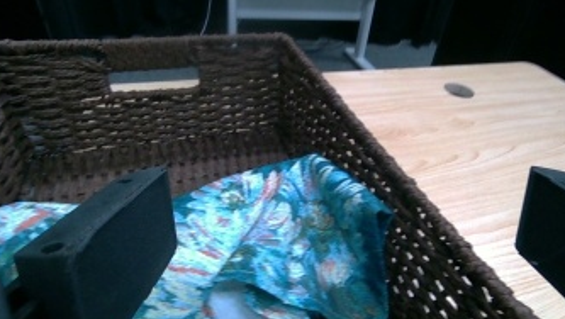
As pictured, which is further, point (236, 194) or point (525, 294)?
point (525, 294)

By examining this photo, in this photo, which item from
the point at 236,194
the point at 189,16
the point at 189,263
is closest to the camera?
the point at 189,263

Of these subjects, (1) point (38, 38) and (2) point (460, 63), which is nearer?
(1) point (38, 38)

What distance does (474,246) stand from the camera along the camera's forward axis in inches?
13.15

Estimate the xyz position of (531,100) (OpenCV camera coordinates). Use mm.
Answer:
(414, -97, 581)

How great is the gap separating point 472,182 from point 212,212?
311mm

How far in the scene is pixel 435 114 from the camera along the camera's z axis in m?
0.518

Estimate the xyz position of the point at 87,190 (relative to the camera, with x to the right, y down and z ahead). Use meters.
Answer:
(-0.177, 0.029, 0.348)

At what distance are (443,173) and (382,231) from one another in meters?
0.229

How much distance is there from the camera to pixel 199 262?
201 millimetres

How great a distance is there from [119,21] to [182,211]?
191.6cm

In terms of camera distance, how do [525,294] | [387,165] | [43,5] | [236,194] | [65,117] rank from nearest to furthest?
[387,165]
[236,194]
[525,294]
[65,117]
[43,5]

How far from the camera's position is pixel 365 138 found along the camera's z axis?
9.78 inches

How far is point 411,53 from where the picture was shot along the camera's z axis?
230.0cm

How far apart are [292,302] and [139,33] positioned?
2070 mm

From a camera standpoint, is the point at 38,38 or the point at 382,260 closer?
the point at 382,260

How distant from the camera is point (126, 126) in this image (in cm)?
37.8

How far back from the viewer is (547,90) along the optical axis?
61.7 cm

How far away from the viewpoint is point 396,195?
0.726 feet

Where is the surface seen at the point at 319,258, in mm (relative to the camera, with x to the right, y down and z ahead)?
(25, 65, 242)

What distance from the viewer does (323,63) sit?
205.0 cm

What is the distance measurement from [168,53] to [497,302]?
1.054 ft

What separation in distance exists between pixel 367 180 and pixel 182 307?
0.460ft
